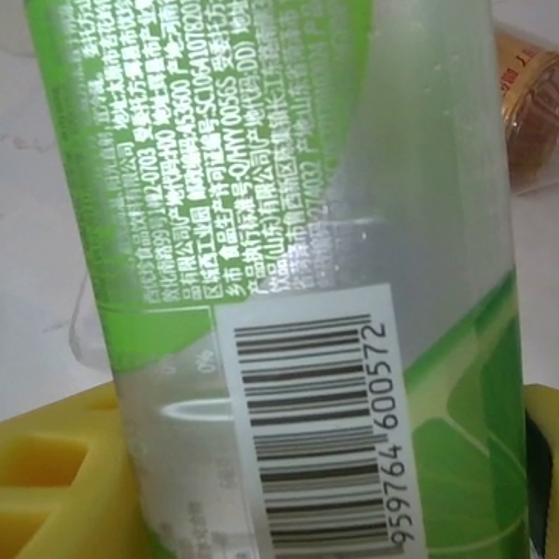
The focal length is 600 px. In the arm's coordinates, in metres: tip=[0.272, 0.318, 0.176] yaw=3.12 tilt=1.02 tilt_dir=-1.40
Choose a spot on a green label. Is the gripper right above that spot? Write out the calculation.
Green label: pixel (304, 209)
Going straight down, the gripper lands at: (354, 408)
Gap right in the picture: about 0.010 m (as if seen from straight overhead; perspective puts the point's pixel left of the landing spot)
Gap up in the picture: about 0.008 m
Picture right, in the arm's axes = (cos(yaw), sin(yaw)) = (cos(3.12), sin(3.12)) = (-1.000, 0.022)
Picture up, in the arm's axes = (-sin(yaw), cos(yaw)) = (-0.022, -1.000)
Move = gap right * picture right + gap up * picture up = 0.010 * (-1.000, 0.022) + 0.008 * (-0.022, -1.000) = (-0.010, -0.008) m
Goal = tip + move = (0.272, 0.318) + (-0.010, -0.008) = (0.262, 0.310) m
Distance to move = sqrt((-0.010)^2 + (-0.008)^2) = 0.013 m
Lined up (within 0.02 m)? 0.013 < 0.02, so yes
